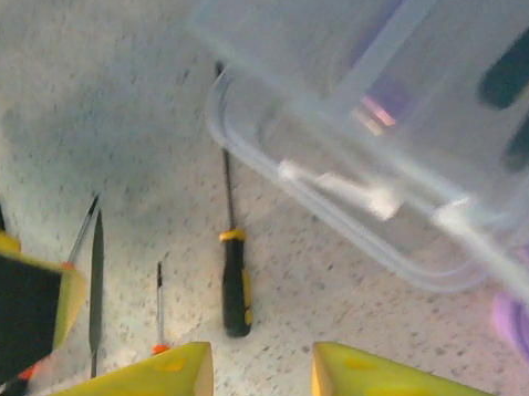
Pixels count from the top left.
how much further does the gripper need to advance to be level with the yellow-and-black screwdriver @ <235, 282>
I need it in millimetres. 133 millimetres
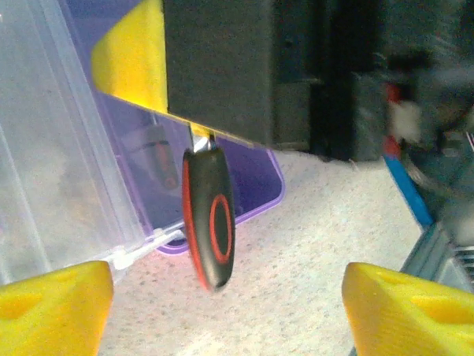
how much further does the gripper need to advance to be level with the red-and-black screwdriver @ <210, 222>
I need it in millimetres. 30 millimetres
